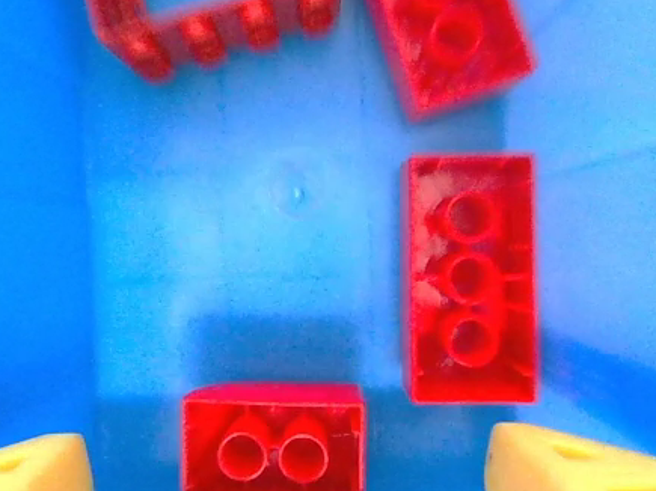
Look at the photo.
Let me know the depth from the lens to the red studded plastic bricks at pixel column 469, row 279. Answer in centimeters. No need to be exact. 16 centimeters
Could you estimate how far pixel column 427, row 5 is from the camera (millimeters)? 157 millimeters
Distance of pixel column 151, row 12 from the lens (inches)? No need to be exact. 7 inches
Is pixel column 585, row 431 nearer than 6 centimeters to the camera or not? no
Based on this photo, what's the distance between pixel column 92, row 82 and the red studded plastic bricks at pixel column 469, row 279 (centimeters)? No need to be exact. 12 centimeters
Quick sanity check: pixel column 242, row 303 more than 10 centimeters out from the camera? yes
